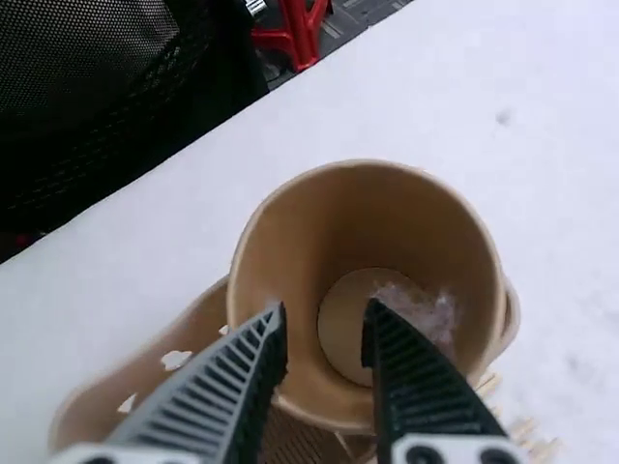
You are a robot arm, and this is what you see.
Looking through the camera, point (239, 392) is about 9.5 centimetres away.
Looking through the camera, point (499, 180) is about 33.6 centimetres away.
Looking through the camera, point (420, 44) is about 40.5 centimetres away.
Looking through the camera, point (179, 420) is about 8.6 centimetres away.
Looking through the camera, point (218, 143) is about 38.8 centimetres away.
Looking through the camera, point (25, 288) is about 35.2 centimetres away.
